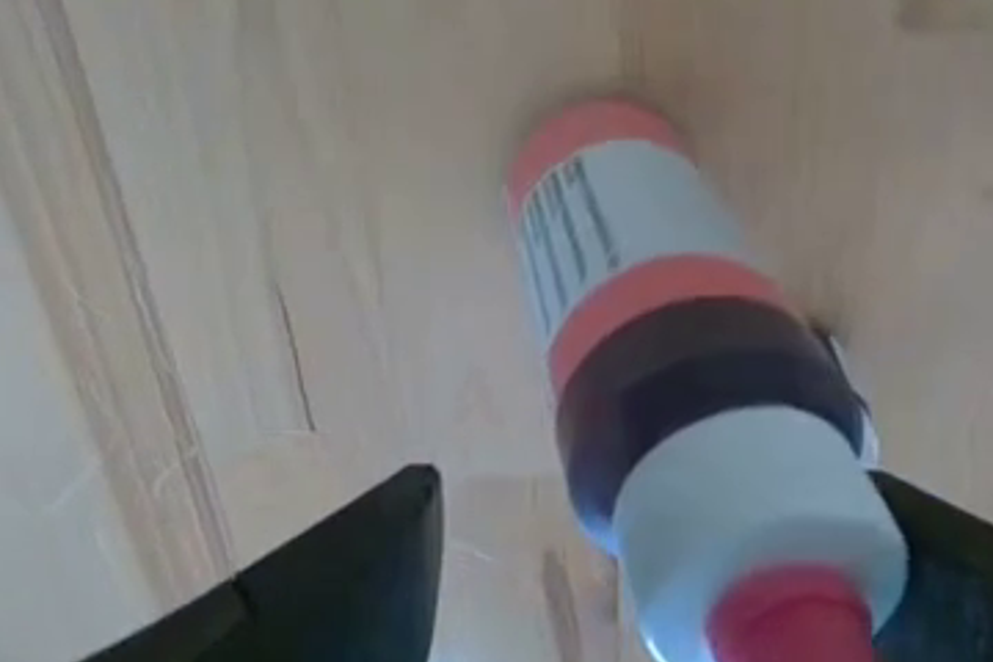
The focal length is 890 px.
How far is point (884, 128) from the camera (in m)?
0.156
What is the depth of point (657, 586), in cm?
8.2
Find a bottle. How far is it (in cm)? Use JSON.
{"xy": [724, 497], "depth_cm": 8.1}
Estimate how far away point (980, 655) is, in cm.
7.2
